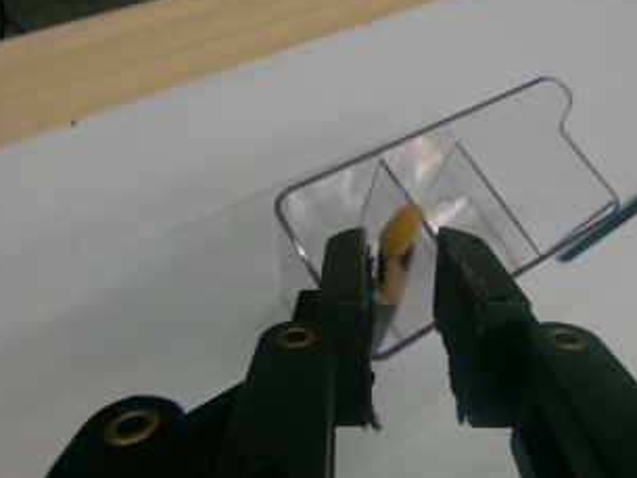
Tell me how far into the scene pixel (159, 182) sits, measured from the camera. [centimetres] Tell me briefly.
The camera is separated from pixel (159, 182) by 26 cm.
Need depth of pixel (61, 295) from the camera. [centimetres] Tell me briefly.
From where the picture was taken, pixel (61, 295) is about 23 cm away.
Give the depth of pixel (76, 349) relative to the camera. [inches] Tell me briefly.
The range from the camera to pixel (76, 349) is 9 in.
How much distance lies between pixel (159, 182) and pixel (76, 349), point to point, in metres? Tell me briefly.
As the crow flies, pixel (159, 182) to pixel (76, 349) is 0.09 m.
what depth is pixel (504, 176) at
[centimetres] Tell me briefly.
The estimated depth of pixel (504, 176) from the camera is 27 cm.
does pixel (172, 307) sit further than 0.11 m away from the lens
yes
